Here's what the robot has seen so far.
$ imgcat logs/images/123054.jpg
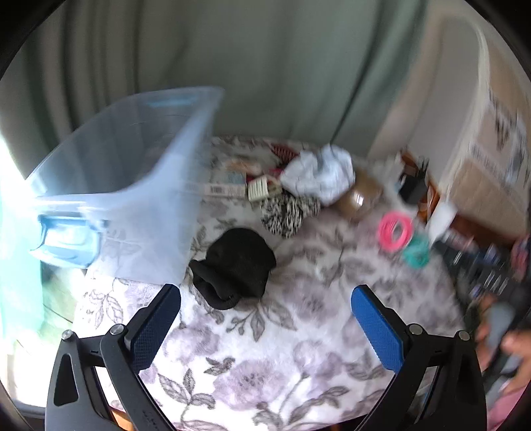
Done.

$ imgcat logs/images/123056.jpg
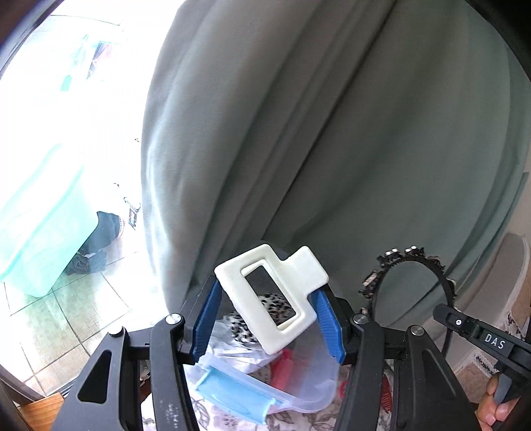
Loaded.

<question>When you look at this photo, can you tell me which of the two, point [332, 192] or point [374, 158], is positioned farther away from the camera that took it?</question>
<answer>point [332, 192]</answer>
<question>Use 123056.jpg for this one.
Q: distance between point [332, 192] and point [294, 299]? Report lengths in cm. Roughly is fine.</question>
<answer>about 37 centimetres</answer>
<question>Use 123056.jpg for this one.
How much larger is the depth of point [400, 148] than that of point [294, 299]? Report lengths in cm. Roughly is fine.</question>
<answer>about 23 centimetres</answer>
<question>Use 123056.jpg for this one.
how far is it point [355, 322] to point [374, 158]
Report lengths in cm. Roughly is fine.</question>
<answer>about 40 centimetres</answer>
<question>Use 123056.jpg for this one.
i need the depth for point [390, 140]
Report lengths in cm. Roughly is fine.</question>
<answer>about 34 centimetres</answer>
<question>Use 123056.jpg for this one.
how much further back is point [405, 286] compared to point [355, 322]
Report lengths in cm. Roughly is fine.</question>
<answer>about 35 centimetres</answer>
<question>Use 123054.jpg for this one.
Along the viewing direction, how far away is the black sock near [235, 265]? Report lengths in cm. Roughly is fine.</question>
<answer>about 21 centimetres</answer>
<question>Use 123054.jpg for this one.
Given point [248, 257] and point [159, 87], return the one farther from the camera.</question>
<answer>point [159, 87]</answer>
